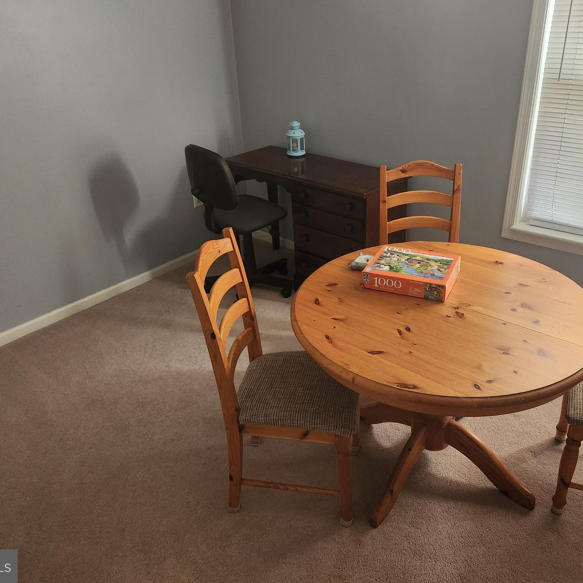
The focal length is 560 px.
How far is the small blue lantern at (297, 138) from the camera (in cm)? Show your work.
Edges: (294, 120), (296, 156)
Actual size ~ 23.6 cm
Size in pixels = sqrt((296 - 294)**2 + (156 - 120)**2) = 36 px
Distance = focal length * actual size / size in pixels = 560 * 23.6 / 36 = 367.1 cm
